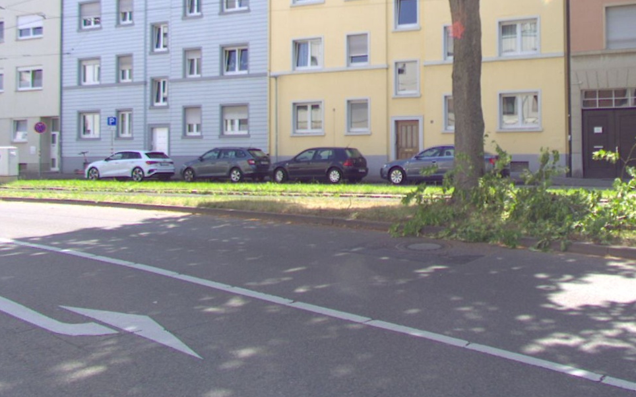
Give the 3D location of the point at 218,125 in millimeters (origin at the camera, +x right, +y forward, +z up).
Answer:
(-4888, 34035, 3603)

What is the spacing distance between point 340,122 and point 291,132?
2680 mm

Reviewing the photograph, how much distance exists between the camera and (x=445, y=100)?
27413mm

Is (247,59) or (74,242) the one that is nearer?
(74,242)

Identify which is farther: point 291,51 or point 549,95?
point 291,51

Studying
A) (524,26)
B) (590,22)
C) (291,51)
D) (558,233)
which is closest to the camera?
(558,233)

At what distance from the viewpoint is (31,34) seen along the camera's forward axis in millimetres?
41637

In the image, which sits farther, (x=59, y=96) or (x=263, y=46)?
(x=59, y=96)

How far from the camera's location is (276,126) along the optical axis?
3190cm

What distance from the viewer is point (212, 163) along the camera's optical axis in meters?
28.9

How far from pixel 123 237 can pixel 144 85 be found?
27.6m

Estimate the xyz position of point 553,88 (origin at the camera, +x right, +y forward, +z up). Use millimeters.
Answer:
(9254, 24729, 4157)

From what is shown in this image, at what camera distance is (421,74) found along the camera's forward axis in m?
27.9

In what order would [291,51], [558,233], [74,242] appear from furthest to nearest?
[291,51]
[74,242]
[558,233]

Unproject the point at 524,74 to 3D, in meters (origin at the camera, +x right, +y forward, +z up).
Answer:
(8.29, 25.34, 4.79)

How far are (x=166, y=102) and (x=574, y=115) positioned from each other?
21.3m

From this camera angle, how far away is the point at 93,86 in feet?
127

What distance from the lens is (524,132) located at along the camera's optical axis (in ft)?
83.7

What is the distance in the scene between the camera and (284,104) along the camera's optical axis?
3177cm

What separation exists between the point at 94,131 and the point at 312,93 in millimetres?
14999

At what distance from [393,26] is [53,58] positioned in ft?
72.1

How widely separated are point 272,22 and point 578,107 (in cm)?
1529

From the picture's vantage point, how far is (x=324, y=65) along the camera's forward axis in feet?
99.9
